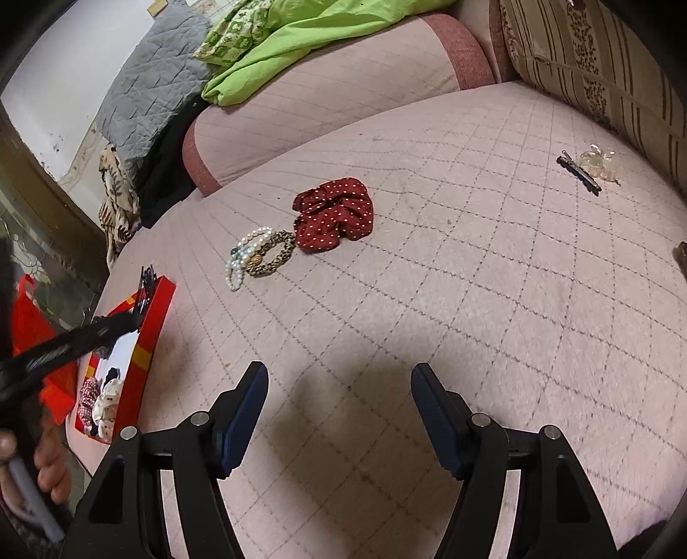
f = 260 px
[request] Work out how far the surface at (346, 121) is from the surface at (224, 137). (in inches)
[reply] I'd say 11.3 inches.
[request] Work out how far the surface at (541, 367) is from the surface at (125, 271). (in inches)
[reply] I'd say 35.5 inches.
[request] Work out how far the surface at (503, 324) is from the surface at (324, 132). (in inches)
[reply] I'd say 20.7 inches.
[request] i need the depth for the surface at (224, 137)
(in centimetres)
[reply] 49.8 centimetres from the camera.
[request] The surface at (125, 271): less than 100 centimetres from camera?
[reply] Yep
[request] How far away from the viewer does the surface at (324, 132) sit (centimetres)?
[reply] It's about 48.5 centimetres away.
